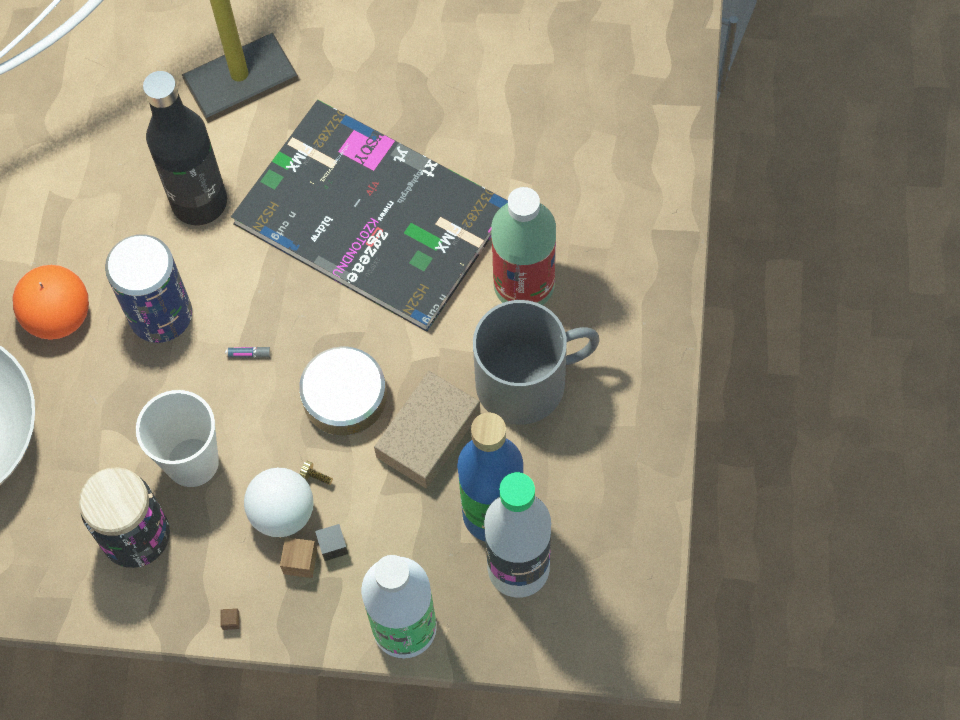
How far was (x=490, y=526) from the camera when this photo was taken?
1660mm

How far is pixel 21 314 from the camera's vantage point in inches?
73.20

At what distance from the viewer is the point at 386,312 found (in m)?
1.911

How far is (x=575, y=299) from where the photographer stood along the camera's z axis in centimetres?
191.1

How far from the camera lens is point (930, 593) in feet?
8.273

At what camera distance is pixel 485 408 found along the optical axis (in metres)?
1.864

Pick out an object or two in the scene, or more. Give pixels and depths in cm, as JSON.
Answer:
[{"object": "bottle", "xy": [524, 249], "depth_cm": 178.7}, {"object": "battery", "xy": [247, 352], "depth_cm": 188.6}]

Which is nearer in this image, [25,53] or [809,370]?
[25,53]

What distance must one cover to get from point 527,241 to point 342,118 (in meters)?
0.312

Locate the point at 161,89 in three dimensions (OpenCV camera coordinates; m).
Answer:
(-0.299, -0.254, 1.752)

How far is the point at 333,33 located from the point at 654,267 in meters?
0.446

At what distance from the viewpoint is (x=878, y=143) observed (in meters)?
2.794

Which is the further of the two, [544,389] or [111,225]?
[111,225]

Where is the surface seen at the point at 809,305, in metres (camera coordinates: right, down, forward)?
(0.476, -0.079, 2.693)

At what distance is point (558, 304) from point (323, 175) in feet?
0.930

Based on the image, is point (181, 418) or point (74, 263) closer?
point (181, 418)

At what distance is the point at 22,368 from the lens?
1827 mm

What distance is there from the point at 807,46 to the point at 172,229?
127.5 centimetres
